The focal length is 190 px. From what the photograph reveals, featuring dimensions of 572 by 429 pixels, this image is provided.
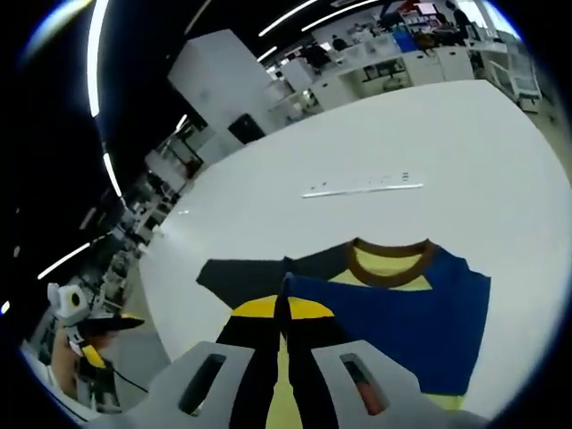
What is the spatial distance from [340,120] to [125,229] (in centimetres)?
631.1

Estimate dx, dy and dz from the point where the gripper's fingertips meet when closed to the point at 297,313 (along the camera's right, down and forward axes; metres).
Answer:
(-0.004, -0.005, -0.040)

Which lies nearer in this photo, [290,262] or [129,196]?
[290,262]

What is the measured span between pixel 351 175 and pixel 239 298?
37.6 centimetres

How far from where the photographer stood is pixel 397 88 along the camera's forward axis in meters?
2.168

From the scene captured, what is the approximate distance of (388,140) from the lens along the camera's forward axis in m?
0.415

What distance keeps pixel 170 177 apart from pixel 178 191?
1.742ft

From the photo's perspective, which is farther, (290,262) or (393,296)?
(290,262)

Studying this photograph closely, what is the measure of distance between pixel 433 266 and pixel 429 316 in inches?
2.67

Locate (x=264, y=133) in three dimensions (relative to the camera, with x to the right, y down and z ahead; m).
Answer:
(-0.291, -1.283, 2.799)

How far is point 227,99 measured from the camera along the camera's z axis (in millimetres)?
2530

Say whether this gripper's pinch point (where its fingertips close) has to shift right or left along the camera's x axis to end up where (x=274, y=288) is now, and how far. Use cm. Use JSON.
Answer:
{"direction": "left", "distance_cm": 2.7}

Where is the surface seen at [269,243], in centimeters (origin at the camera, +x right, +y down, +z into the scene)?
(-3.2, 6.7, 43.5)

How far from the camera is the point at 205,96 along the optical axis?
258.2 centimetres

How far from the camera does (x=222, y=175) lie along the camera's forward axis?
1179 mm

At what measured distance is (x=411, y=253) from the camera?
22.1 cm

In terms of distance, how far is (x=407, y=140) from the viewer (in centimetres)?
37.1

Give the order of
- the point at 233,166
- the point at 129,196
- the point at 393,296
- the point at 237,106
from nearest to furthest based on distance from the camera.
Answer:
1. the point at 393,296
2. the point at 233,166
3. the point at 237,106
4. the point at 129,196

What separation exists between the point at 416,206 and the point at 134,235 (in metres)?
6.488

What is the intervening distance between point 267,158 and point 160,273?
0.786 metres

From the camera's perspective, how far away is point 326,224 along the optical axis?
0.368 m

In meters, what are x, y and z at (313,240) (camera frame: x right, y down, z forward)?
(0.058, 0.051, 0.362)

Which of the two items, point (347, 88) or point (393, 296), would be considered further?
point (347, 88)

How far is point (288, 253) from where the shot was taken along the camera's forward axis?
37.9 centimetres

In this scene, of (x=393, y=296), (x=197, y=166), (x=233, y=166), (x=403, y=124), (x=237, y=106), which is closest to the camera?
(x=393, y=296)

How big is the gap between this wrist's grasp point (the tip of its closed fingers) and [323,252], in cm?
20.7

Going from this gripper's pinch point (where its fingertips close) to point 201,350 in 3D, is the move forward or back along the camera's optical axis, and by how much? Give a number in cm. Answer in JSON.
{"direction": "back", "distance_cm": 7.6}
